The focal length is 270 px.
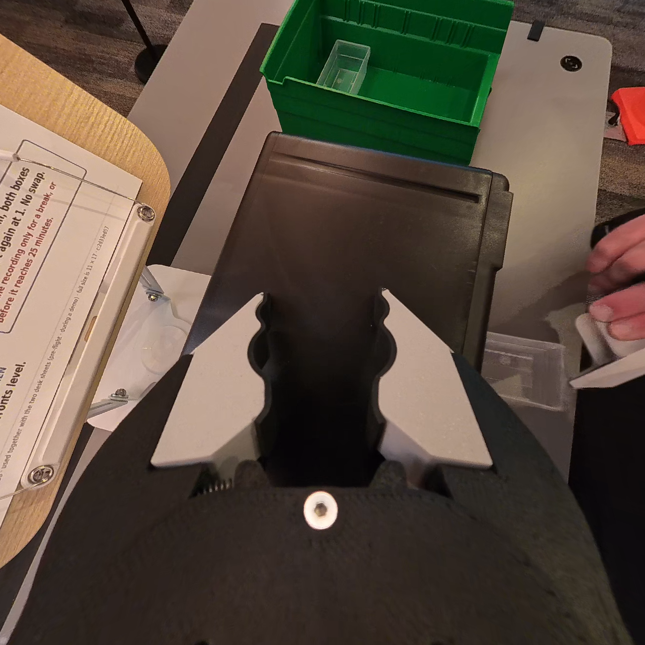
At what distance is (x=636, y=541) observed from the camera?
30.4cm

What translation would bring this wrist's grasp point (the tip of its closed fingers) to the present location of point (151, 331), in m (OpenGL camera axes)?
(-0.231, -0.027, -0.212)

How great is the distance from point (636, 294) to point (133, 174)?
41.6cm

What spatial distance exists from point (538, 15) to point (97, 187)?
235.2cm

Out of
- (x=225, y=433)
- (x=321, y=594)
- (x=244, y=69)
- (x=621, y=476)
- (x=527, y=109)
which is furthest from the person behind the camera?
(x=244, y=69)

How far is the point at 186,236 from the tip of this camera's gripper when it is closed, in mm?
345

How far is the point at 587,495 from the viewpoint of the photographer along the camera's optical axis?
1.040ft

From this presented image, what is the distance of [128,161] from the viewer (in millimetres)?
221

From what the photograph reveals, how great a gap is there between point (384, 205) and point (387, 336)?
10.1 cm

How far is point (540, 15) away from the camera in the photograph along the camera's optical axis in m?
1.429

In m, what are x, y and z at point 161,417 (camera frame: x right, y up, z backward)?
(-0.042, -0.025, -0.070)

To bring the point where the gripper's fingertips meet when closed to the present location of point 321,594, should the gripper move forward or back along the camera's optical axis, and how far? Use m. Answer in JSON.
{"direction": "back", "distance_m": 0.112}

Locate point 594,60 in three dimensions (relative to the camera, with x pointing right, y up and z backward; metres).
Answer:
(0.463, 0.447, -0.461)

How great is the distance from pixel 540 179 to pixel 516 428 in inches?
19.97

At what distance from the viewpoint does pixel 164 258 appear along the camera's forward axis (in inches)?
15.65

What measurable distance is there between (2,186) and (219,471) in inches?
9.65

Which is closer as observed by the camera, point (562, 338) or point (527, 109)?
point (562, 338)

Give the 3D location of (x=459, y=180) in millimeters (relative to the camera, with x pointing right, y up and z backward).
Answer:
(85, 88, -168)

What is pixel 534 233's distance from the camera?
0.392 m

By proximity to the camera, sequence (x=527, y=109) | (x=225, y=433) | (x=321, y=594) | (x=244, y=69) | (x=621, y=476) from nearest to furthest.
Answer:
(x=321, y=594), (x=225, y=433), (x=621, y=476), (x=527, y=109), (x=244, y=69)

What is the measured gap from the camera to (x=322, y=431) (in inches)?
5.37

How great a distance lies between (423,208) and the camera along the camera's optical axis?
16.4cm

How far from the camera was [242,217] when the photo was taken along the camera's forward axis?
0.549 ft

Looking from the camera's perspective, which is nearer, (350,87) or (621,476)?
(621,476)

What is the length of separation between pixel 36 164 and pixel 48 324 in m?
0.109

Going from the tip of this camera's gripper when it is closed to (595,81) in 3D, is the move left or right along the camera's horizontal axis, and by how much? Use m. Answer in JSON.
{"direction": "right", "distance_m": 0.454}

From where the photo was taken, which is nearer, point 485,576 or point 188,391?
point 485,576
